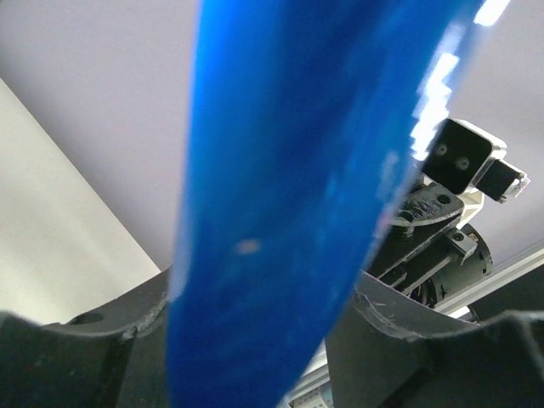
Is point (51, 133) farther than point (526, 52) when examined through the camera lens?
Yes

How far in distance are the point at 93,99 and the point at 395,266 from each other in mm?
718

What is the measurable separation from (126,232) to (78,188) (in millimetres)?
123

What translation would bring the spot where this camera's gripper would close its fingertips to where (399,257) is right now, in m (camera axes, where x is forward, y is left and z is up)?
(0.057, -0.075, -0.012)

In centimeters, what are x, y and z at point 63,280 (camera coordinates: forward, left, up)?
(53.7, 31.0, -11.4)

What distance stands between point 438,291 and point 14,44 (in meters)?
0.859

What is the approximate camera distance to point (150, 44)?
0.696m

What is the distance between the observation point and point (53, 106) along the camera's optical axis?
0.739 metres

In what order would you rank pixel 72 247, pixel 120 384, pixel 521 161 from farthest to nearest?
pixel 521 161 > pixel 72 247 > pixel 120 384

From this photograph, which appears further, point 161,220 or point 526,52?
point 161,220

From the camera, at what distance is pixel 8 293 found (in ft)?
1.492

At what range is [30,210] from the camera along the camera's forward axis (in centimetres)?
56.2

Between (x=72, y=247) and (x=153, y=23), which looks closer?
(x=72, y=247)

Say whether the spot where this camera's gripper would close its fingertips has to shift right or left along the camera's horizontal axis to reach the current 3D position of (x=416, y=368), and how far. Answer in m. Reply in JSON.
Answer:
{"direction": "right", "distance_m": 0.025}

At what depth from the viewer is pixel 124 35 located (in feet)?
2.280

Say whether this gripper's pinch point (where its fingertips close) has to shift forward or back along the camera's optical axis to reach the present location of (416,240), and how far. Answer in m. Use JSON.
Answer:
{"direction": "forward", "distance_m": 0.056}

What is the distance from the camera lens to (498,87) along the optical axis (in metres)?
0.651

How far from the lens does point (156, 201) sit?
0.777 m

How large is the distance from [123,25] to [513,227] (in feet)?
2.801

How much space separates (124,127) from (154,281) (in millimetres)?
715

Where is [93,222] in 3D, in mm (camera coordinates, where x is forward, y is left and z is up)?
(673, 330, -34)

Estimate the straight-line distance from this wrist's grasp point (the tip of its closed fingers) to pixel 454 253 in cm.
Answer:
13.3

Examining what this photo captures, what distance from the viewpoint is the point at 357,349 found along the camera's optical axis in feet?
0.294

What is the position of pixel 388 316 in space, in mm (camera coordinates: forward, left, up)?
(77, -25, -24)

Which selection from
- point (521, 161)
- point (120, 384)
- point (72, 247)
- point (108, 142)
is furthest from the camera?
point (108, 142)

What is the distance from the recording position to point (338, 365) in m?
0.109

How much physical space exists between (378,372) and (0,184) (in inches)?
25.22
